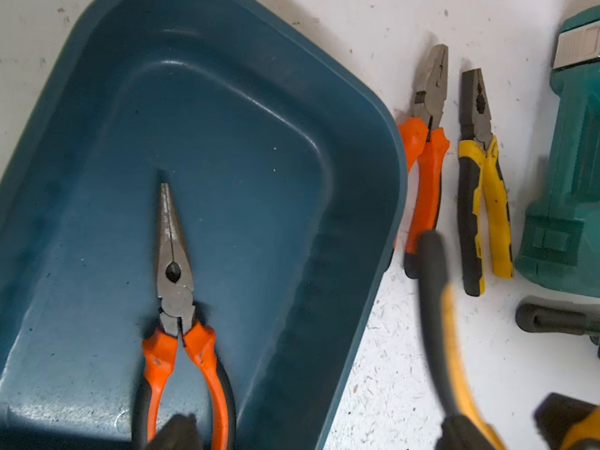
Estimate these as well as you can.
Input: Pulled directly away from the camera, would the yellow-handled pliers seen at (478, 146) lead the way ahead of the orange-handled long-nose pliers seen at (181, 325)?
A. yes
B. no
Output: A.
Input: If the gripper moved sideways into the orange-handled long-nose pliers seen at (181, 325), which side of the gripper, right or left, would lead into the contact, as the camera sees it?
A. left
B. right
Output: A.
Input: If columns are counted from the image's right edge, is the yellow-handled pliers seen at (478, 146)'s column number minus the orange-handled long-nose pliers seen at (181, 325)'s negative or positive?
A. negative
B. positive
Output: A.
Input: Which of the yellow-handled pliers seen at (478, 146) or the orange-handled long-nose pliers seen at (181, 325) survives longer if the picture is cropped upward from its bottom?
A. the yellow-handled pliers
B. the orange-handled long-nose pliers
Output: A.
Input: After a vertical cut through the gripper's center, which piece, right or left, should I keep to hold on to the yellow-handled pliers seen at (478, 146)?
A. right
B. left
Output: A.
